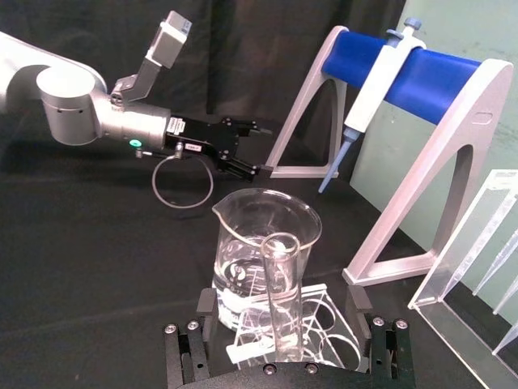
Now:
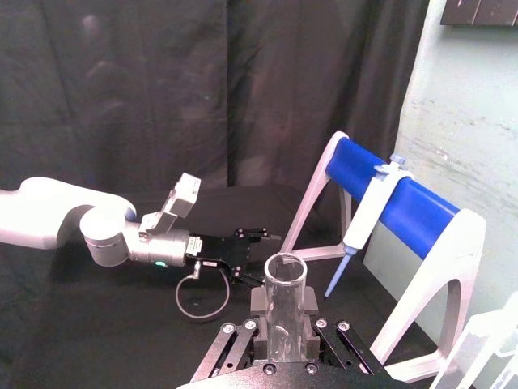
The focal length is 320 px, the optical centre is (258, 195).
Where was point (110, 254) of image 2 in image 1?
[75, 126]
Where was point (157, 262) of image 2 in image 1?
[131, 141]
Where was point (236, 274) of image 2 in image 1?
[224, 157]
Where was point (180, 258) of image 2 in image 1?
[159, 137]
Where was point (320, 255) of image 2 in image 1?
[305, 173]
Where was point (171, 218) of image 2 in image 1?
[154, 69]
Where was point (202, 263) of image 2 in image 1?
[185, 146]
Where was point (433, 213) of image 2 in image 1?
[451, 73]
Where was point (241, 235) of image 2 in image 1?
[229, 123]
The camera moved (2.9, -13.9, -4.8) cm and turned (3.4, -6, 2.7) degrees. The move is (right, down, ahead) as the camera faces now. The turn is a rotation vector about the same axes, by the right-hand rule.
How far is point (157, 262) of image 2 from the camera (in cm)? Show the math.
In image 1: (131, 141)
Lens distortion: small
With the camera's turn undone = (131, 141) rotated by (-3.4, 6, -2.7) degrees = (167, 167)
Disparity in y = 167 - 262 = -95 px
Pixels from centre = 167 - 195 = -28 px
Depth = (focal length * move down - pixels from centre * move ahead) / disparity = (320 * (-13.9) - (-28) * (-4.8)) / (-95) = (-4448 - 134.4) / (-95) = -4582.4 / (-95) = 48.2 cm
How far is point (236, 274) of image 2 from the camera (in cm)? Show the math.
In image 1: (224, 157)
Lens distortion: small
With the camera's turn undone = (224, 157) rotated by (-3.4, 6, -2.7) degrees = (256, 177)
Disparity in y = 177 - 274 = -97 px
Pixels from centre = 177 - 195 = -18 px
Depth = (focal length * move down - pixels from centre * move ahead) / disparity = (320 * (-13.9) - (-18) * (-4.8)) / (-97) = (-4448 - 86.4) / (-97) = -4534.4 / (-97) = 46.7 cm
